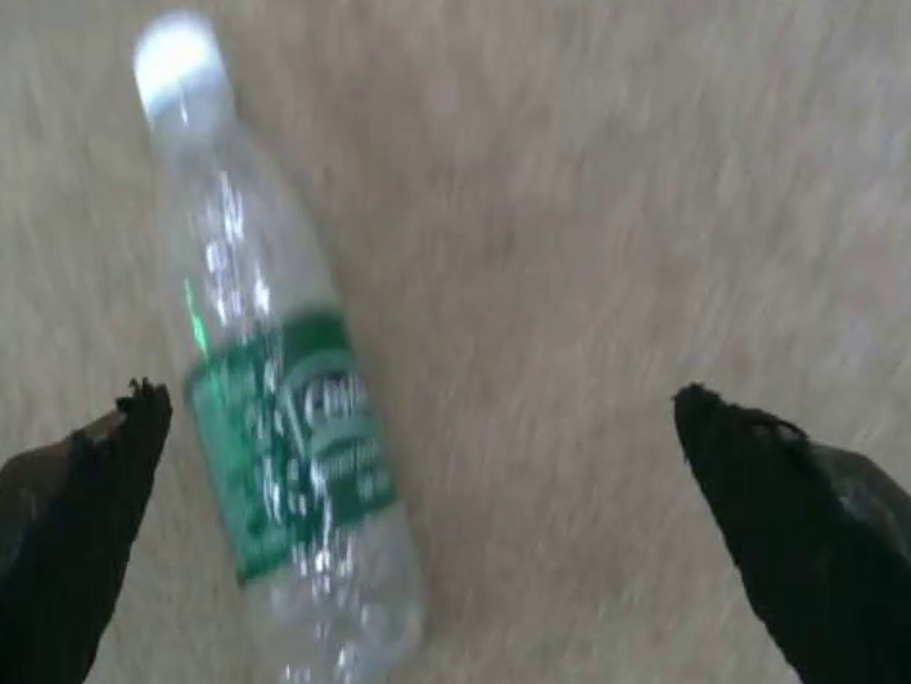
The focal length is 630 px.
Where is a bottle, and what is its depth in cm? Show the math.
Pixel: (284, 383)
Edges: (186, 374), (347, 328)
Size in the image = √((347 - 186)² + (374 - 328)²) = 167 px
Real size ≈ 5.7 cm
Depth = focal length × real size / size in the image = 630 × 5.7 / 167 = 21.5 cm
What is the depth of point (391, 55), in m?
0.25
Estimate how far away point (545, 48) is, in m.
0.25
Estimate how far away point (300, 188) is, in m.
0.25
